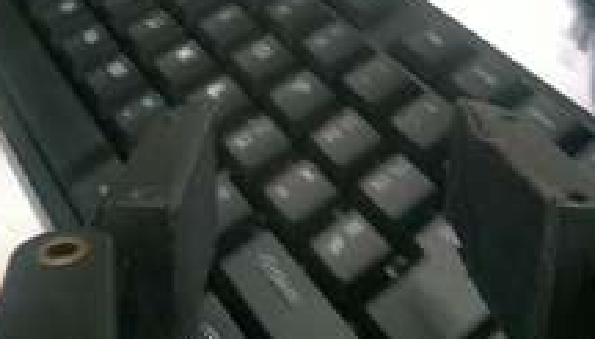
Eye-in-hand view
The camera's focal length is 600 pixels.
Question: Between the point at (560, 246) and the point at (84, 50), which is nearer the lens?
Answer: point at (560, 246)

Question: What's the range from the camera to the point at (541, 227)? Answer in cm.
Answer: 7.4

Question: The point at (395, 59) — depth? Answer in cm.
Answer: 17.4

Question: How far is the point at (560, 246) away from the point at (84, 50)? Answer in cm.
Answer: 15.4

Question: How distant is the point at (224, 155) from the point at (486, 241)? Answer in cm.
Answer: 8.4

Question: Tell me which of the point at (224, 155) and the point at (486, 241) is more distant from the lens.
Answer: point at (224, 155)

